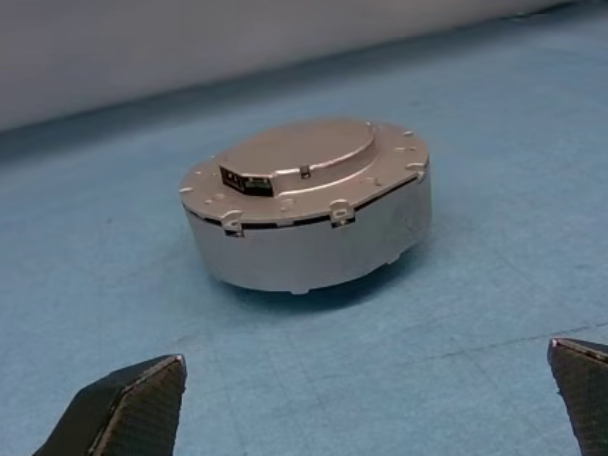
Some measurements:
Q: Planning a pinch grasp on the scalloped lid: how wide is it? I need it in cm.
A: 8.7 centimeters
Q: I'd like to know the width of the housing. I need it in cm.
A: Around 8.8 centimeters across.
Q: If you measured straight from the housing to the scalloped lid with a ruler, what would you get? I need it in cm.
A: Straight line: 3.0 centimeters.
